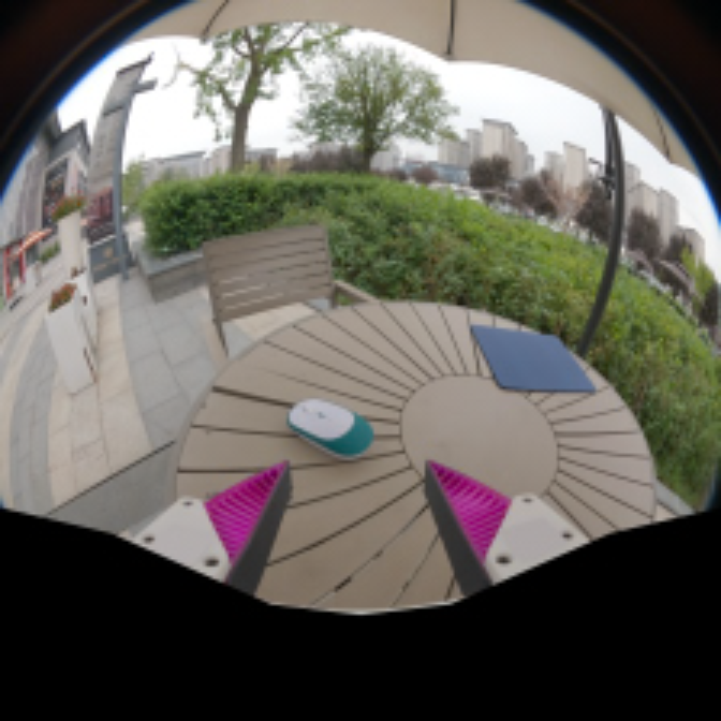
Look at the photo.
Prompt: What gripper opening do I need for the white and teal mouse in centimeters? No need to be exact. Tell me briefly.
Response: Probably around 5 cm.

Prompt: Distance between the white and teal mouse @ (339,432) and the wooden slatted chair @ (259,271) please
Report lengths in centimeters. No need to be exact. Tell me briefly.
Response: Just about 76 cm.

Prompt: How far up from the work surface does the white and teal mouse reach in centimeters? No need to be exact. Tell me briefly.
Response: Its top is 3 cm up.

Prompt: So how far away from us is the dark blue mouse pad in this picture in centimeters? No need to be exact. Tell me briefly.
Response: Approximately 48 cm.

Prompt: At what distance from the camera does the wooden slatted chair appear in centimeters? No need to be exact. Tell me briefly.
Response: Roughly 87 cm.

